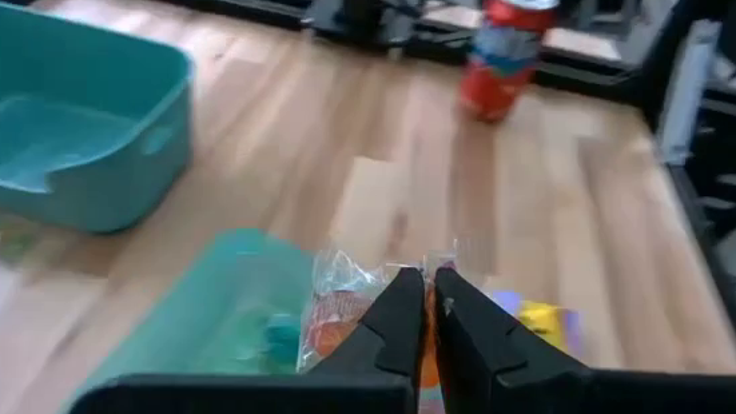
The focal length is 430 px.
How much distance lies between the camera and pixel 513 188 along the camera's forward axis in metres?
0.396

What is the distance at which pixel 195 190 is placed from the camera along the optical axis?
35.2cm

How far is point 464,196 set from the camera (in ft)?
1.252

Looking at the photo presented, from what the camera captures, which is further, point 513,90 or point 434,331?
point 513,90

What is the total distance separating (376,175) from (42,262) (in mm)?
250

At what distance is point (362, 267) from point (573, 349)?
0.520ft

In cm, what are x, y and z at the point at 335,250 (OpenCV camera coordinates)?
(-2.4, 3.3, 32.5)

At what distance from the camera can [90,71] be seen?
370 millimetres

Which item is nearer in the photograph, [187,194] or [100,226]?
[100,226]

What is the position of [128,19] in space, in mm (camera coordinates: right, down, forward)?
(-279, -219, 520)

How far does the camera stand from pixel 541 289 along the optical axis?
0.322m

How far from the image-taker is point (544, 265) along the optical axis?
1.111 ft

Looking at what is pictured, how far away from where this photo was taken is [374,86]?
1.593ft

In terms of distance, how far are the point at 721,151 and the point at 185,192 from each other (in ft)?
2.063

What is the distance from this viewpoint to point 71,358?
0.832 feet

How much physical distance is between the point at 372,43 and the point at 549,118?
0.743 feet

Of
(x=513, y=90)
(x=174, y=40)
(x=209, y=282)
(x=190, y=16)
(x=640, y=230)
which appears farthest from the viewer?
(x=190, y=16)
